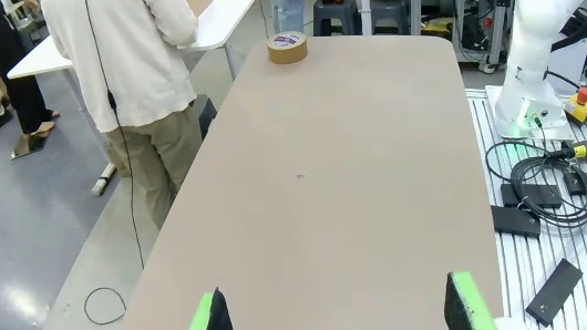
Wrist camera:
Need depth of the tape roll @ [287, 47] from the camera.
Answer: 41 in
need width of the tape roll @ [287, 47]
Answer: 4 in
